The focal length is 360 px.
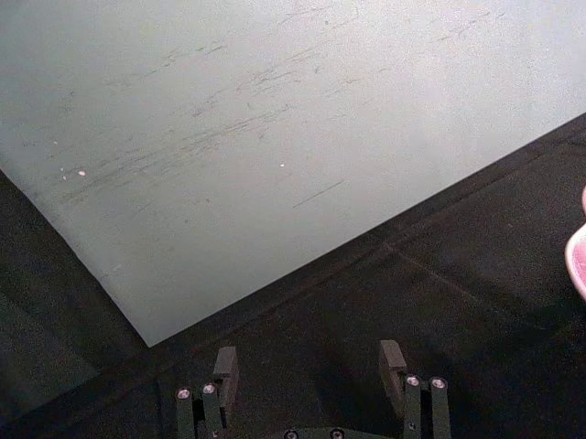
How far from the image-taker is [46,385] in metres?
0.533

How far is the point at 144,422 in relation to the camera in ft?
1.044

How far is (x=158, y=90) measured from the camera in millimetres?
598

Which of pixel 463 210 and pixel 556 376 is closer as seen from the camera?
pixel 556 376

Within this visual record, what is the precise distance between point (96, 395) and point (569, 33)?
1.169 m

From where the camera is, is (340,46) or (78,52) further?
(340,46)

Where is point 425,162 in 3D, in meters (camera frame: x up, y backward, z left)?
(0.119, -0.824, -0.299)

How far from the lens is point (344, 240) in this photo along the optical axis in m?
0.807

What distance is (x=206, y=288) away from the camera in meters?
0.727

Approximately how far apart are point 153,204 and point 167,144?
0.111m

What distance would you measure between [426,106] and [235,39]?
42.6 centimetres

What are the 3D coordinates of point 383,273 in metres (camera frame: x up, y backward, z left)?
(-0.062, -0.375, -0.092)

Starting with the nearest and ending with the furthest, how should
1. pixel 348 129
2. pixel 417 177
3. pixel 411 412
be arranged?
pixel 411 412
pixel 348 129
pixel 417 177

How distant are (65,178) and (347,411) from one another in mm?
567

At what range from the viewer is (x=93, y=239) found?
0.630 m

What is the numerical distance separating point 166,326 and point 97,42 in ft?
1.713

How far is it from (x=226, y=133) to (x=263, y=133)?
0.069m

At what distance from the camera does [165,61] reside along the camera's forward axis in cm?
58.9

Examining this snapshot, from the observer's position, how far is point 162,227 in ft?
2.179

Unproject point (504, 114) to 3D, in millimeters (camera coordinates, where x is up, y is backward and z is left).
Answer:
(240, -862, -507)

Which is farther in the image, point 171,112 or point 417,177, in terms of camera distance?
point 417,177

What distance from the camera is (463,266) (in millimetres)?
345

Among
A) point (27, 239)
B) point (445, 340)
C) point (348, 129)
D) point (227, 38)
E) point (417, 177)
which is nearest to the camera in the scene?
point (445, 340)
